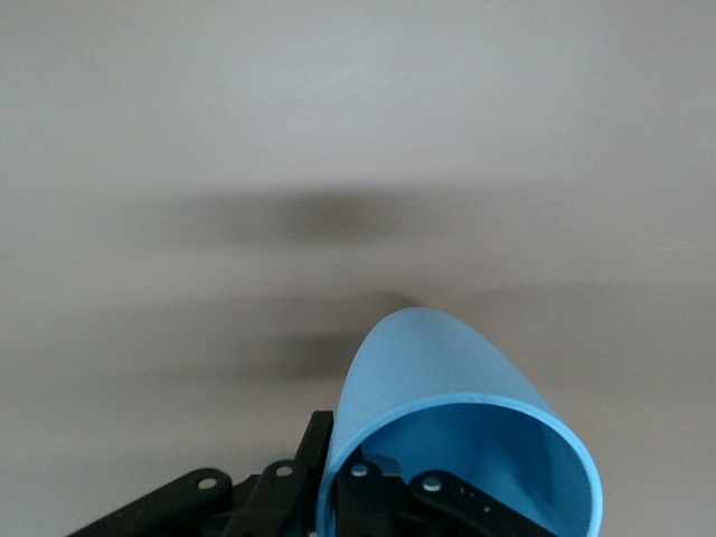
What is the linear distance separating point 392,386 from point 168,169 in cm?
17.0

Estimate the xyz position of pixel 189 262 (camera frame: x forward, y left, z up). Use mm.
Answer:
(239, 95, 6)

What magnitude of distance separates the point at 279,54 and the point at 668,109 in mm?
198

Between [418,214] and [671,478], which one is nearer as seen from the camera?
[418,214]

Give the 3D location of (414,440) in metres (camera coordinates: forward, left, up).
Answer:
(0.194, -0.024, -0.075)

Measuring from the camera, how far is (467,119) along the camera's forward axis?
219mm

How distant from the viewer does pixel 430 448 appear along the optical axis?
191mm

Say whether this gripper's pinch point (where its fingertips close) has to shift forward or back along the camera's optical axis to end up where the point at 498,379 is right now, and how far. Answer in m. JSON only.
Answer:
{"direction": "back", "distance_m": 0.037}

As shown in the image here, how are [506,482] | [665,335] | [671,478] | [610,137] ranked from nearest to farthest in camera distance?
[506,482]
[610,137]
[665,335]
[671,478]

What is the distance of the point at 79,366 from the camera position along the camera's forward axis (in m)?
0.258

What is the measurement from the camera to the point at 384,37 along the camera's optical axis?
8.12 inches

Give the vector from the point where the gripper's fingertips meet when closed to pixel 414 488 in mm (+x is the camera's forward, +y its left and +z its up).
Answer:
(-56, -24, 8)

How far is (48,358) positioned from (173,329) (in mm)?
79

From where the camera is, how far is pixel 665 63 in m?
0.212

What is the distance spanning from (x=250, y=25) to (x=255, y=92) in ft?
0.097

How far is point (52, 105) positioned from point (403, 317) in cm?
20.2

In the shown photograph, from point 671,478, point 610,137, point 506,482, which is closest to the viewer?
point 506,482

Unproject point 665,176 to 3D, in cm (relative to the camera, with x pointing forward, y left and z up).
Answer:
(23.0, -16.2, 5.2)

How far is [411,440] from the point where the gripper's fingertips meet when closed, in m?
0.045

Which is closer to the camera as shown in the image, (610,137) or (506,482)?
(506,482)

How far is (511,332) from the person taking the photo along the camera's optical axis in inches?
10.10

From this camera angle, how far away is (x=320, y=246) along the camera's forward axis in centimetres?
23.8

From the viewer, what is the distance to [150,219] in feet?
0.758

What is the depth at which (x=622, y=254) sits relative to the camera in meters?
0.243

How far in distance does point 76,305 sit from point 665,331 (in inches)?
13.62

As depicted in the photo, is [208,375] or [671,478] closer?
[208,375]

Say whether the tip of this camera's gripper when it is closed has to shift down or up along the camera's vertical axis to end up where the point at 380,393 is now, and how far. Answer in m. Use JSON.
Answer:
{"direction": "up", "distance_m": 0.027}
